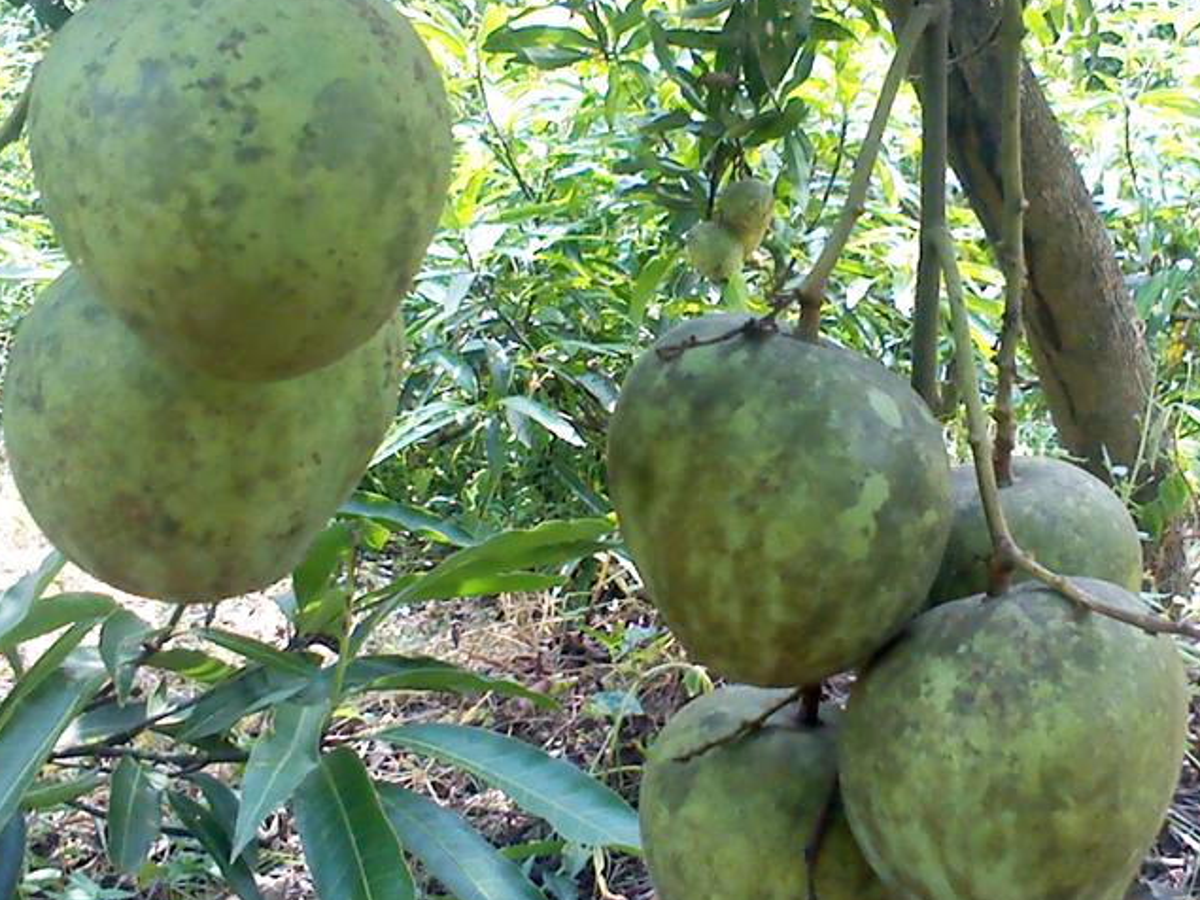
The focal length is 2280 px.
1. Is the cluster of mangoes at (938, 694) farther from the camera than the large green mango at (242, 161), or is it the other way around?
cluster of mangoes
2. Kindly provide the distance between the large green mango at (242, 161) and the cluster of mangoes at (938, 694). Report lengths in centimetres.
27.2
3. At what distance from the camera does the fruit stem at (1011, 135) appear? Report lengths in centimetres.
79.2
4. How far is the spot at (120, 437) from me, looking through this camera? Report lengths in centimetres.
67.6
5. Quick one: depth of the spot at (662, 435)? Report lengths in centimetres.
74.3
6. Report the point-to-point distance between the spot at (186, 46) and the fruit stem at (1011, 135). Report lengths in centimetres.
29.9
